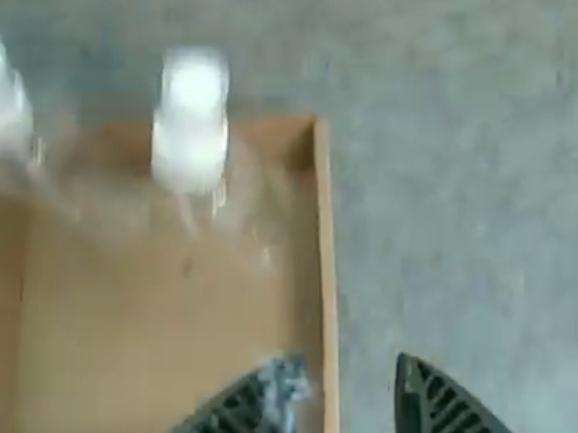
Pixel (12, 120) sits 21.8 cm from the camera.
Between pixel (55, 310) and pixel (279, 10), the distance is 19.2 cm.
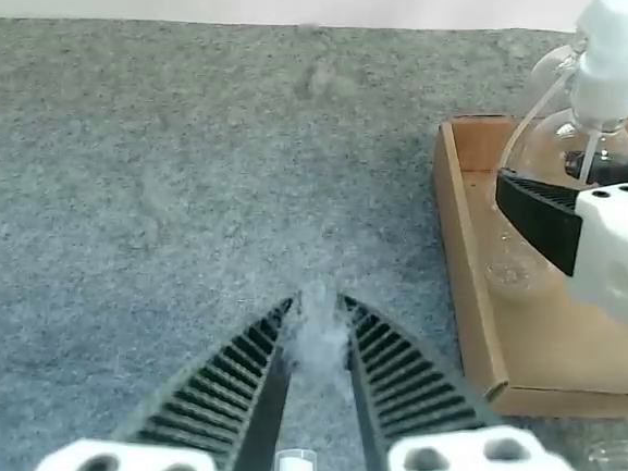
Pixel (444, 47) sits 38.0 cm from the camera.
Between pixel (529, 263) and pixel (177, 103), the distance is 24.8 cm.
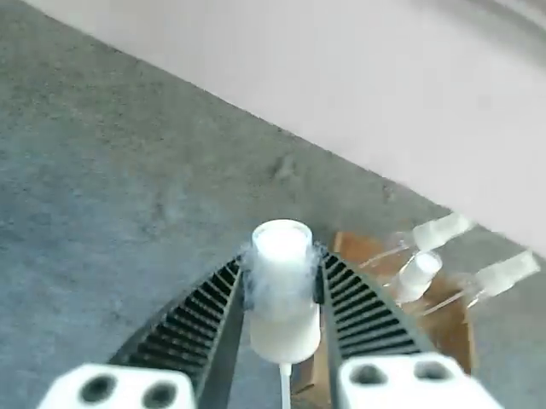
Pixel (532, 387) sits 41.3 cm from the camera.
Between pixel (457, 320) and pixel (532, 387), the distance is 12.6 cm.
